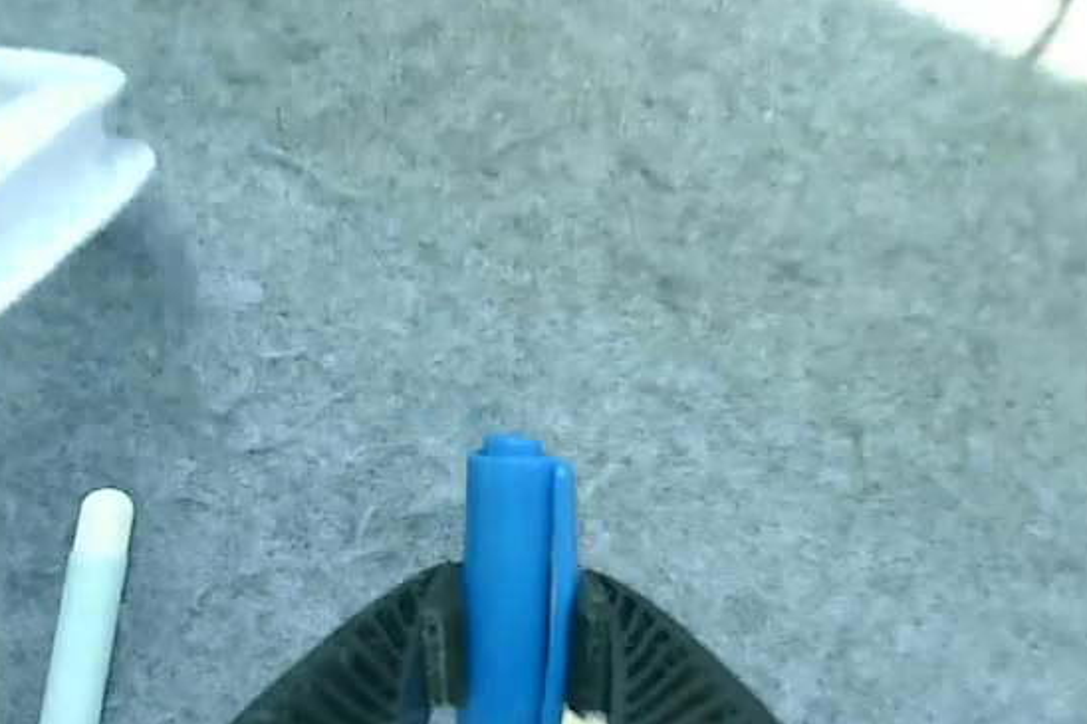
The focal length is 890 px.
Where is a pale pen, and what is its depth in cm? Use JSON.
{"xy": [82, 631], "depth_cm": 20.6}
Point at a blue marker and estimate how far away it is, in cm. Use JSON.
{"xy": [514, 564], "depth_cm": 11.8}
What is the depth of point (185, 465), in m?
0.214
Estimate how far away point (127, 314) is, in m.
0.214
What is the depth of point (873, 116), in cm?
21.2
